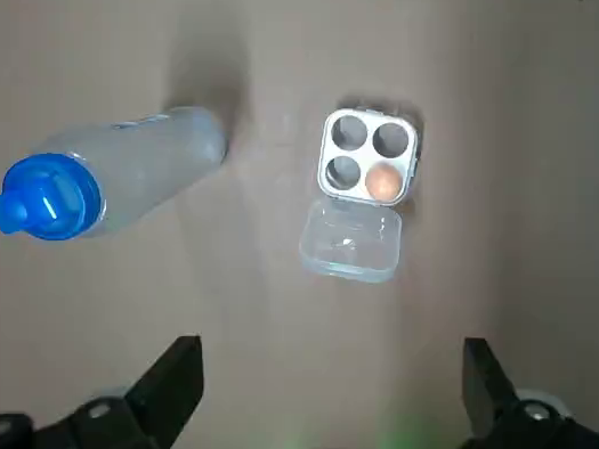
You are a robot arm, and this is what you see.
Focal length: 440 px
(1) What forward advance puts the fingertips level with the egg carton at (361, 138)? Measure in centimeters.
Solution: 36.8 cm
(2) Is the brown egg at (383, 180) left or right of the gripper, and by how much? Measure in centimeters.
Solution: 3.0 cm right
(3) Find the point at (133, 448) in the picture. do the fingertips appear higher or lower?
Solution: higher
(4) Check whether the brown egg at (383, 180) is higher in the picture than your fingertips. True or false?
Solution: true
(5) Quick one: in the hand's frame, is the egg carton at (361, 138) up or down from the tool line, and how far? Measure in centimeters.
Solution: 7.7 cm up
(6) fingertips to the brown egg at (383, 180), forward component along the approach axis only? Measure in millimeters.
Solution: 336 mm
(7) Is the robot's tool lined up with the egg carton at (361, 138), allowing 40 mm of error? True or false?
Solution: false
